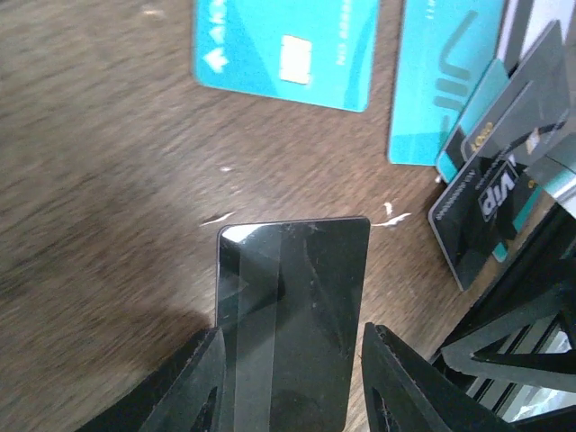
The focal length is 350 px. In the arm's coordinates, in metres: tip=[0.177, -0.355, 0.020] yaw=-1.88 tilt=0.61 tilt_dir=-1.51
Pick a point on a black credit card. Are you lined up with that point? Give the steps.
Black credit card: pixel (292, 279)
Spot straight below the gripper: (269, 326)
Gap right in the picture: about 0.008 m
Gap up in the picture: about 0.013 m
Picture right, in the arm's axes = (cos(yaw), sin(yaw)) = (cos(-1.88), sin(-1.88)) = (-0.304, -0.953)
Picture up, in the arm's axes = (-sin(yaw), cos(yaw)) = (0.953, -0.304)
Move = gap right * picture right + gap up * picture up = 0.008 * (-0.304, -0.953) + 0.013 * (0.953, -0.304) = (0.010, -0.012) m
New position = tip + move = (0.177, -0.355) + (0.010, -0.012) = (0.187, -0.367) m
Distance to move = sqrt(0.010^2 + (-0.012)^2) = 0.016 m
Lined up (within 0.02 m)? 0.016 < 0.02, so yes
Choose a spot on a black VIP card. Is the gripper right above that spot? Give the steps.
Black VIP card: pixel (490, 202)
Spot straight below the gripper: (269, 326)
Gap right in the picture: about 0.114 m
Gap up in the picture: about 0.025 m
Picture right, in the arm's axes = (cos(yaw), sin(yaw)) = (cos(-1.88), sin(-1.88)) = (-0.304, -0.953)
Picture up, in the arm's axes = (-sin(yaw), cos(yaw)) = (0.953, -0.304)
Move = gap right * picture right + gap up * picture up = 0.114 * (-0.304, -0.953) + 0.025 * (0.953, -0.304) = (-0.011, -0.116) m
New position = tip + move = (0.177, -0.355) + (-0.011, -0.116) = (0.166, -0.471) m
Distance to move = sqrt((-0.011)^2 + (-0.116)^2) = 0.117 m
Lined up (within 0.02 m)? 0.117 >= 0.02, so no
